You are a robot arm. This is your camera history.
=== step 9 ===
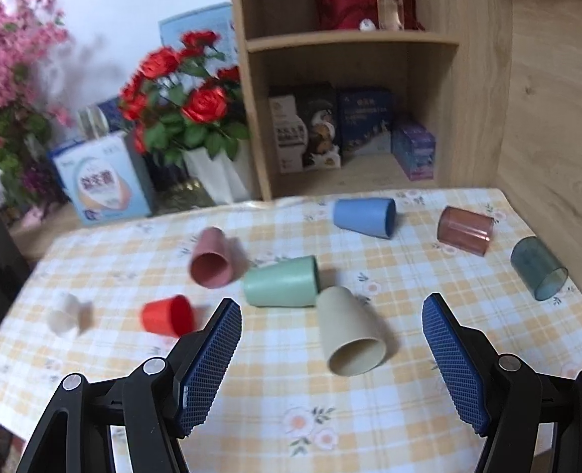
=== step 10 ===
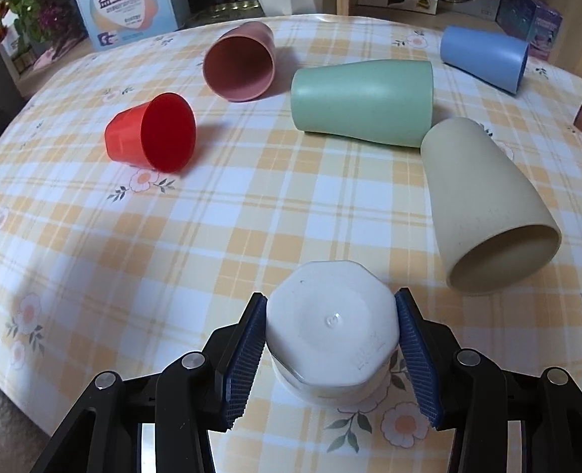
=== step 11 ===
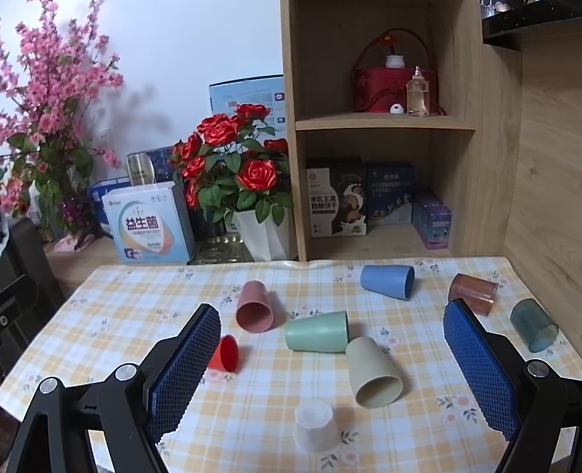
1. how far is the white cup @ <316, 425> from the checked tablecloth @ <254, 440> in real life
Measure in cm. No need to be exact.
That's roughly 11 centimeters.
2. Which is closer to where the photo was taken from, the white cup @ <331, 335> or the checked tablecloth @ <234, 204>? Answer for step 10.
The white cup is closer.
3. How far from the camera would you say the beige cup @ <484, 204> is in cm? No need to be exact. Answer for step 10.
Roughly 13 centimeters.
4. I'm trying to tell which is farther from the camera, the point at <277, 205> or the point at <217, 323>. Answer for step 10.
Looks like the point at <277, 205>.
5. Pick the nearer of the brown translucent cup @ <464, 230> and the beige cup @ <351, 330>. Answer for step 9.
That would be the beige cup.
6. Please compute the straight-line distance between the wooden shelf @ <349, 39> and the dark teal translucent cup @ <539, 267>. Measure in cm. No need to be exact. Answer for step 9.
About 50 centimeters.
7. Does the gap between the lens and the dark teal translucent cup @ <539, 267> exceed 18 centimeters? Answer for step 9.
yes
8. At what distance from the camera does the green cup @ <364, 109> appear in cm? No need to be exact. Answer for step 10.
It's roughly 20 centimeters from the lens.
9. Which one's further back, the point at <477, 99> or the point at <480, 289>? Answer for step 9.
The point at <477, 99> is the more distant one.
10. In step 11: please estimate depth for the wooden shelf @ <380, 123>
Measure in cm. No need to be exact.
Close to 61 centimeters.
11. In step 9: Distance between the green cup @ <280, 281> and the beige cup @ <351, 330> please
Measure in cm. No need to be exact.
My estimate is 13 centimeters.
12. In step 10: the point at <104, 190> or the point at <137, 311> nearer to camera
The point at <137, 311> is nearer.
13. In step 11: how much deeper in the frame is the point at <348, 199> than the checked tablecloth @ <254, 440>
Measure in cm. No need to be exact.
Close to 54 centimeters.
